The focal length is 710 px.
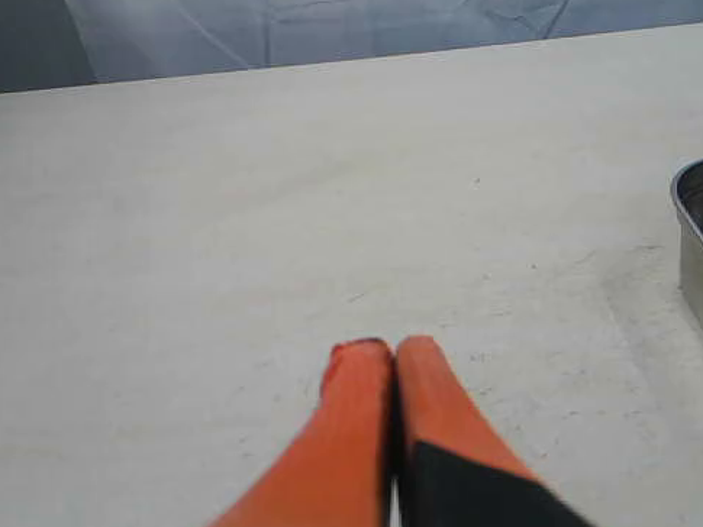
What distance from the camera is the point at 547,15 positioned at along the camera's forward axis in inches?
26.20

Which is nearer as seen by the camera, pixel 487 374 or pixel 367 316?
pixel 487 374

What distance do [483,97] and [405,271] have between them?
0.223 m

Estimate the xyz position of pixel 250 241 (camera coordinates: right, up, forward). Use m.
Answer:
(-0.063, 0.014, 0.446)

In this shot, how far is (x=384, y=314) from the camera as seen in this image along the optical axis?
38.0 cm

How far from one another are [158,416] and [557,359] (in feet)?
0.623

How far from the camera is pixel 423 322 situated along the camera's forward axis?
0.372 meters

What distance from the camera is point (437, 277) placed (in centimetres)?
39.8

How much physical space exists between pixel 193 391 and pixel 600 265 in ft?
0.736

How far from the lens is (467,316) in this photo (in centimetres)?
37.2

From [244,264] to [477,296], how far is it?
140 millimetres

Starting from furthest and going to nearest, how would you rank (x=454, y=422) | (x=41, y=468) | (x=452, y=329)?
(x=452, y=329) → (x=41, y=468) → (x=454, y=422)

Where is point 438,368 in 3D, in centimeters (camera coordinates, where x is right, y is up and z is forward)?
(1.3, -1.5, 10.5)

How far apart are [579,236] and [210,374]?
0.718ft

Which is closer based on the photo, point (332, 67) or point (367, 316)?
point (367, 316)

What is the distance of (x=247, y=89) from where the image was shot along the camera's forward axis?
2.060 feet

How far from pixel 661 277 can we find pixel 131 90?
48.7 cm

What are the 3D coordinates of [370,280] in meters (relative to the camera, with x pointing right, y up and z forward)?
(0.011, -0.009, 0.404)

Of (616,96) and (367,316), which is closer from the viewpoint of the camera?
(367,316)

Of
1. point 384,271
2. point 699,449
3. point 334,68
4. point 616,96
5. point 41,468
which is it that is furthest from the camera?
point 334,68

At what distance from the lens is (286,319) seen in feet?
1.272

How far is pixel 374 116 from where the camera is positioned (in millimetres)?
559

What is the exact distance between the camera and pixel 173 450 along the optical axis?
33.1 centimetres
